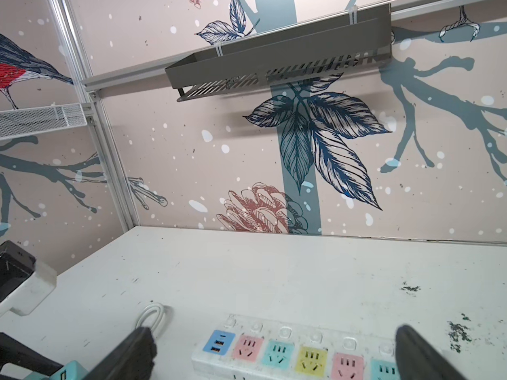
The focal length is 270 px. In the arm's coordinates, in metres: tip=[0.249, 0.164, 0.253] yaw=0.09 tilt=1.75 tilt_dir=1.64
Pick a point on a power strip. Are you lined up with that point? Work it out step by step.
Power strip: pixel (308, 364)
Going straight down, the gripper lands: below the image
Offset right in the image ≈ 0.014 m
Offset up in the image ≈ 0.173 m
Image right, in the arm's axes = (cos(yaw), sin(yaw)) = (cos(0.09), sin(0.09)) = (0.996, 0.090)
Image up, in the arm's axes = (-sin(yaw), cos(yaw)) = (-0.090, 0.996)
Move = offset right × image right + offset up × image up = 0.014 × (0.996, 0.090) + 0.173 × (-0.090, 0.996) = (-0.002, 0.174) m
New position = tip + move = (0.249, 0.164) + (-0.002, 0.174) = (0.247, 0.338) m
Distance to move = √((-0.002)² + 0.174²) = 0.174 m
Lined up (within 0.02 m)? 0.174 ≥ 0.02, so no
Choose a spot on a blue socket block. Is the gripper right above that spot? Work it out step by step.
Blue socket block: pixel (219, 343)
Going straight down, the gripper lands: below the image
Offset right in the image ≈ -0.101 m
Offset up in the image ≈ 0.220 m
Image right, in the arm's axes = (cos(yaw), sin(yaw)) = (cos(0.09), sin(0.09)) = (0.996, 0.090)
Image up, in the arm's axes = (-sin(yaw), cos(yaw)) = (-0.090, 0.996)
Move = offset right × image right + offset up × image up = -0.101 × (0.996, 0.090) + 0.220 × (-0.090, 0.996) = (-0.120, 0.210) m
New position = tip + move = (0.249, 0.164) + (-0.120, 0.210) = (0.129, 0.374) m
Distance to move = √((-0.120)² + 0.210²) = 0.242 m
Lined up (within 0.02 m)? 0.242 ≥ 0.02, so no
